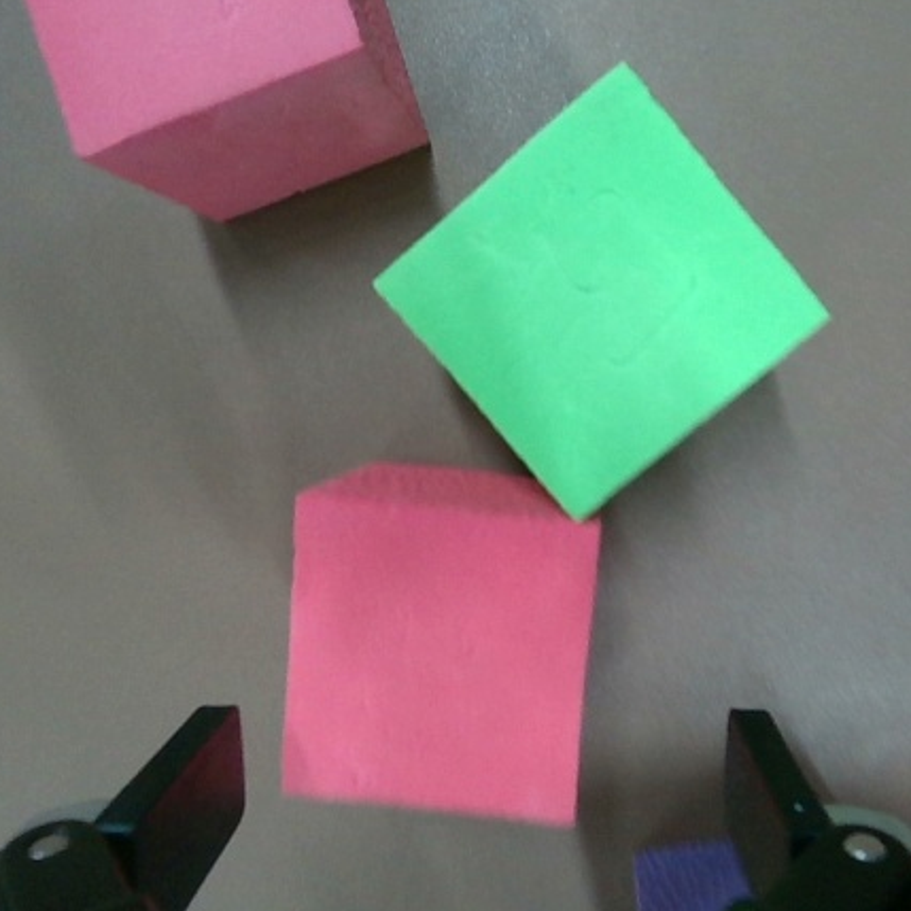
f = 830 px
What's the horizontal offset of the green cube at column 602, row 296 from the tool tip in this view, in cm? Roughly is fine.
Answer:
2 right
